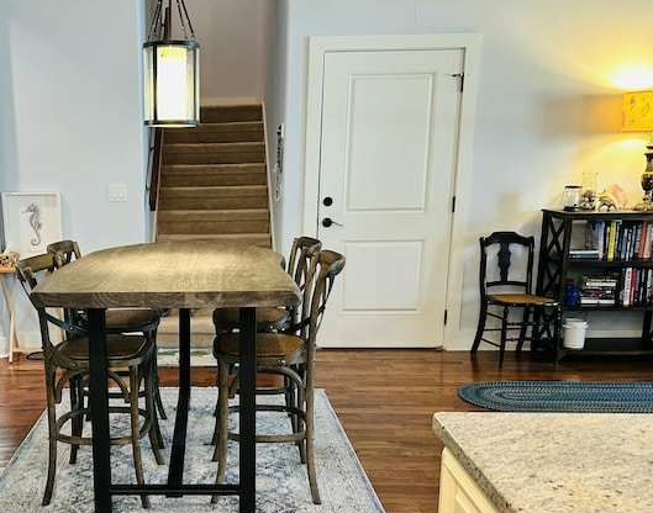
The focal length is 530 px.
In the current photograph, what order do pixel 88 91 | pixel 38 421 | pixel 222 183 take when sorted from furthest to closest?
pixel 222 183 → pixel 88 91 → pixel 38 421

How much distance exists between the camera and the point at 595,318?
4055 mm

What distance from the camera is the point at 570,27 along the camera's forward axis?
367cm

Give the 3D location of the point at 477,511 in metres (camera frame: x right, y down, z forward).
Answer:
(0.24, 0.41, 0.88)

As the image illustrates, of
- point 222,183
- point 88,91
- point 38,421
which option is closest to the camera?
point 38,421

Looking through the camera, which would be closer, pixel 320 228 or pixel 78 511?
pixel 78 511

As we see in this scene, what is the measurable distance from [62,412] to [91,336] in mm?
1359

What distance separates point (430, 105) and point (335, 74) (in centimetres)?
69

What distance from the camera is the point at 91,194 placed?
11.9 ft

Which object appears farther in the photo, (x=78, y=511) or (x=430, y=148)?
(x=430, y=148)

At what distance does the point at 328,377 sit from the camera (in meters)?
3.39

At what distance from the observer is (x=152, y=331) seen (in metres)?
2.28

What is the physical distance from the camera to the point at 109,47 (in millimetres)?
3458

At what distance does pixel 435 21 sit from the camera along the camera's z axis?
3.58m

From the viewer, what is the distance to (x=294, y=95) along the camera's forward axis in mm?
3626

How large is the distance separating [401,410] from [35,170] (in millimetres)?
2868

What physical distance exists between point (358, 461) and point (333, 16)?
2.77m

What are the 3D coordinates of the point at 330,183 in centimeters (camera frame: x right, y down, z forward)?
(2, -52, 372)

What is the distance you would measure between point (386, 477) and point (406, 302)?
1.76 m

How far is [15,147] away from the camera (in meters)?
3.52

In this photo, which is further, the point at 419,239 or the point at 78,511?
the point at 419,239

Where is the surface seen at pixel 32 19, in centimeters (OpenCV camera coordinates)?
(-193, -157, 340)

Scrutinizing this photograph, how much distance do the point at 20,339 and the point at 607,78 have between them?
4489mm
